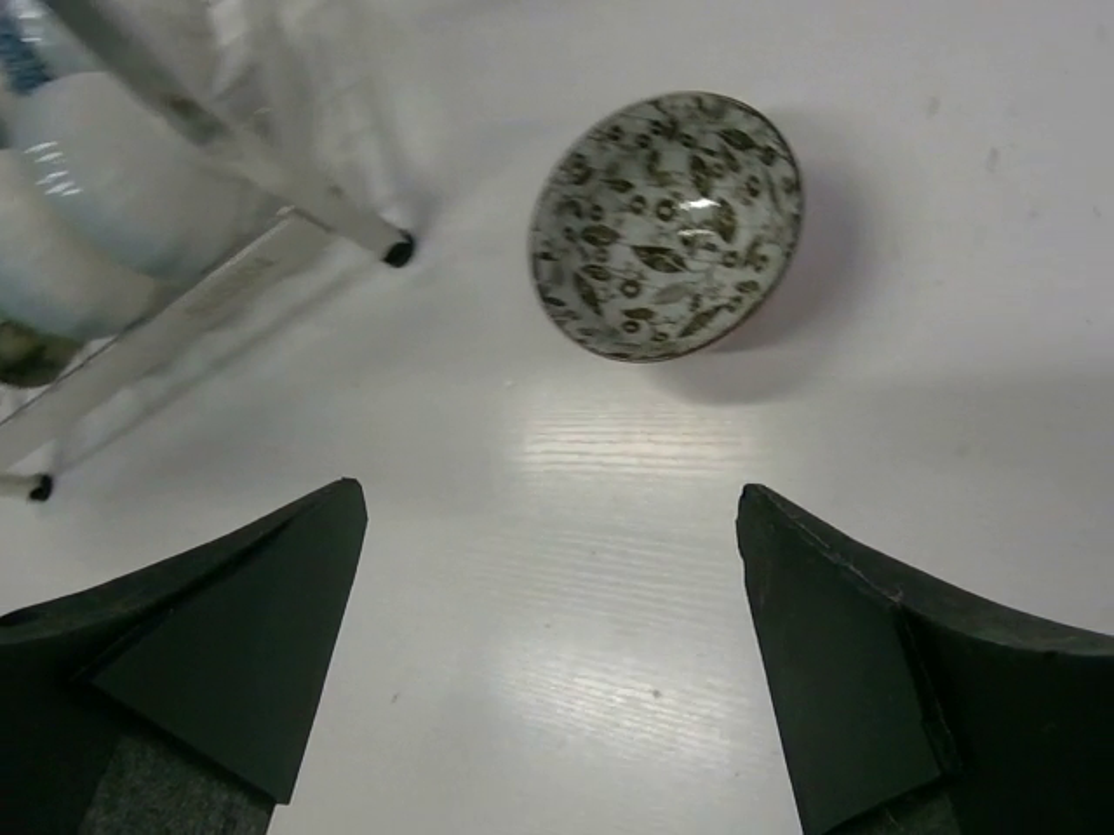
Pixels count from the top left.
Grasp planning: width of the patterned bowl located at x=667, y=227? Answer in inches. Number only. 4.5
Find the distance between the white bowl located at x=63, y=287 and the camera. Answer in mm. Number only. 383
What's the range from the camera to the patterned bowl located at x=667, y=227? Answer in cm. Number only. 32.7
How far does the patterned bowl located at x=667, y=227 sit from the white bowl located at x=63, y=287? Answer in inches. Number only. 13.3
